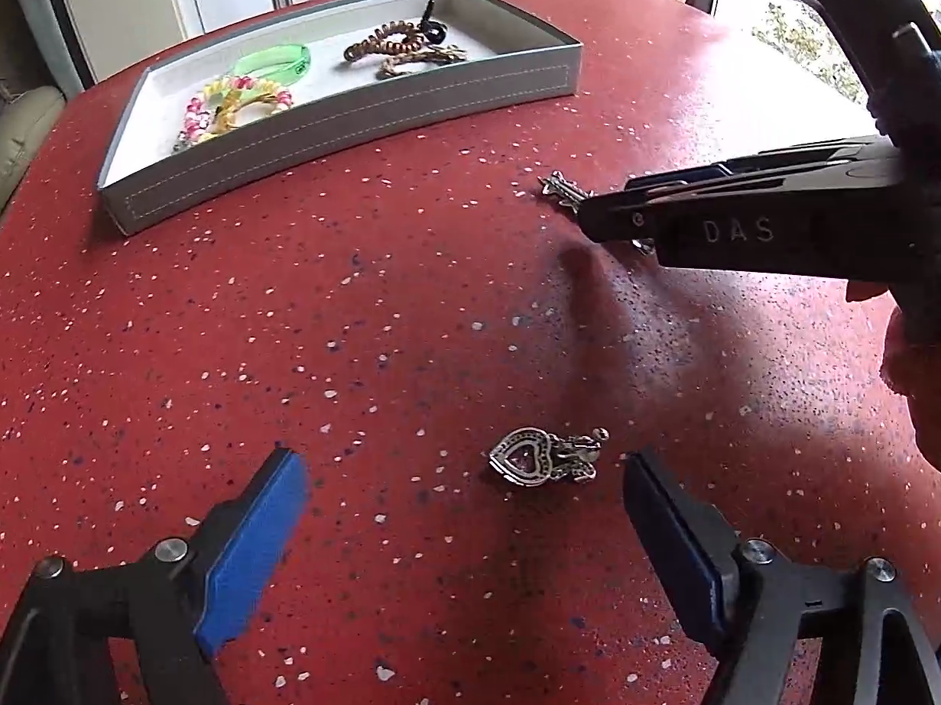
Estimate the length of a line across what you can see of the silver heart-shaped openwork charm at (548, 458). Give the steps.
True span ~ 1.5 cm
Edge pixels: (548, 481), (549, 432)
Span in the image = sqrt((549 - 548)**2 + (481 - 432)**2) = 49 px
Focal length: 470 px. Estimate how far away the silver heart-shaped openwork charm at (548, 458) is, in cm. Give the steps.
Depth = focal length * true span / span in the image = 470 * 1.5 / 49 = 14.4 cm
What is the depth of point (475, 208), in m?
0.21
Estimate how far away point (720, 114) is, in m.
0.27
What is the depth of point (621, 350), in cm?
16.4
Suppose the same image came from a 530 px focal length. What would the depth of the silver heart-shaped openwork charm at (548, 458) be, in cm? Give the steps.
Depth = focal length * true span / span in the image = 530 * 1.5 / 49 = 16.2 cm
